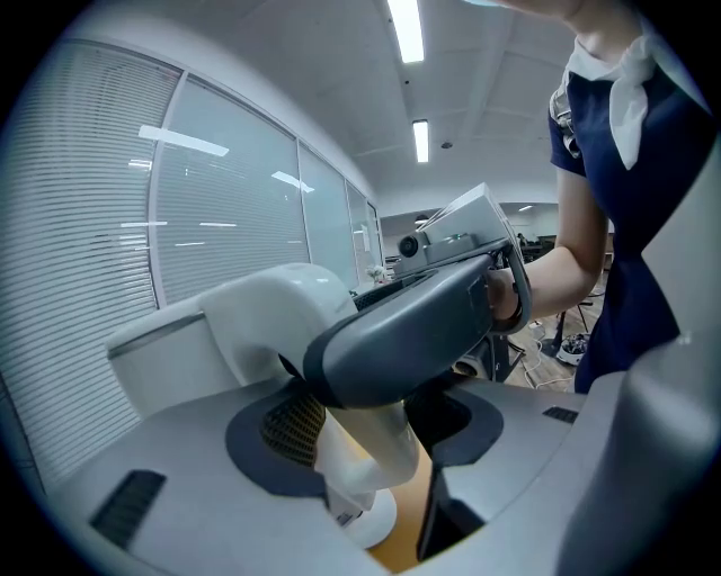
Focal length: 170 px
Of the spot at pixel (310, 179) and the spot at pixel (420, 204), is the latter farther from the camera? Answer: Yes
From where this photo was taken, how far away is the spot at pixel (437, 161)? Answer in a sentence. Answer: That's 3.09 metres.
Which is the more faraway one, the spot at pixel (224, 203) or the spot at pixel (483, 152)? Answer in a sentence. Answer: The spot at pixel (483, 152) is the farther one.
Measure the spot at pixel (319, 201) to the spot at pixel (437, 161), straight line. Tell me briefly. Answer: About 3.32 metres apart.
Can you tell if the spot at pixel (446, 145) is closer to the camera than the spot at pixel (319, 201)? Answer: No
